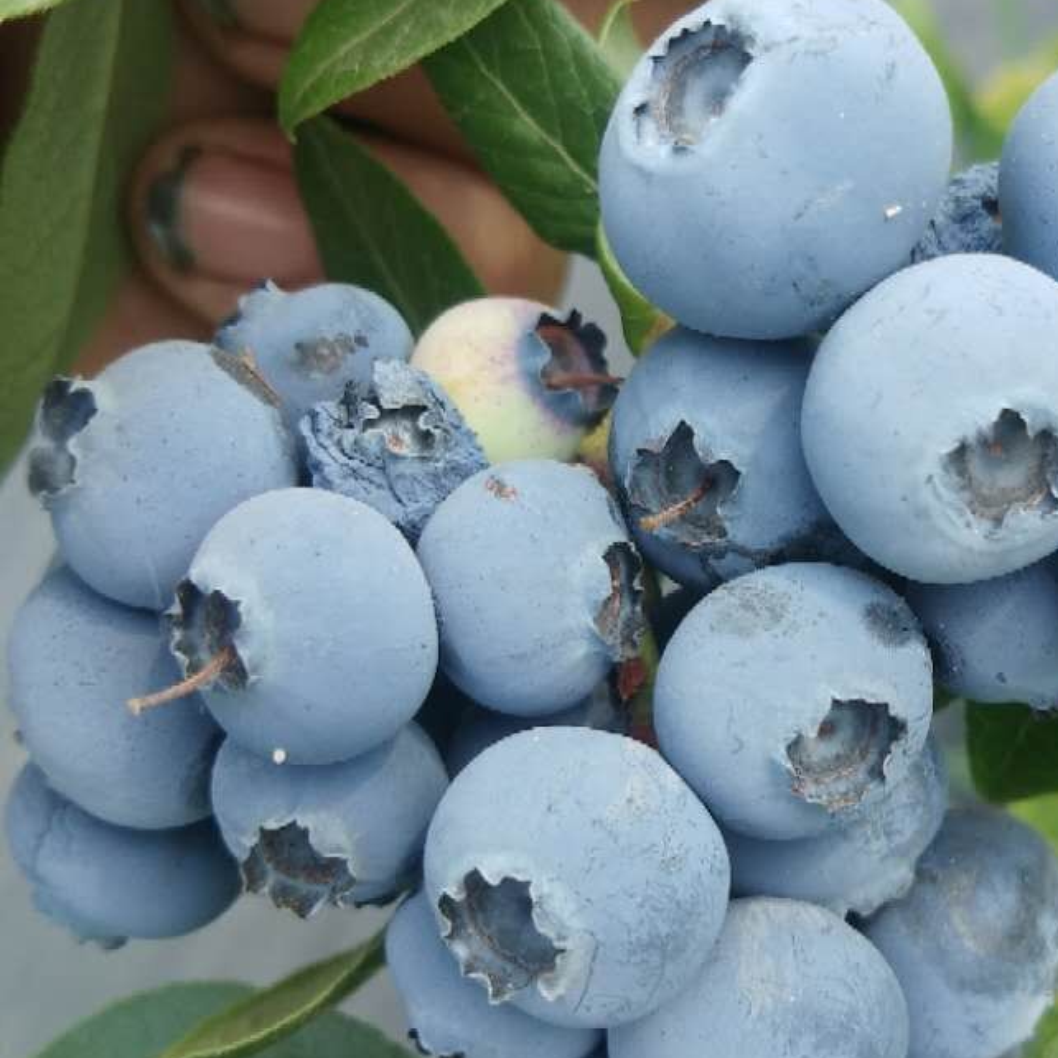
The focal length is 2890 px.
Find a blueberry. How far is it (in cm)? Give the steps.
Position in the image: (772, 157)
Opposite edges: (658, 305), (890, 10)
Size in pixels = √((890 − 658)² + (305 − 10)²) = 375 px
Physical size ≈ 1.8 cm
Distance from the camera = focal length × physical size ÷ size in pixels = 2890 × 1.8 ÷ 375 = 13.9 cm
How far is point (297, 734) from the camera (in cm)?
14.3
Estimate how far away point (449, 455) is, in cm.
15.1
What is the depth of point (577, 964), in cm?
14.1
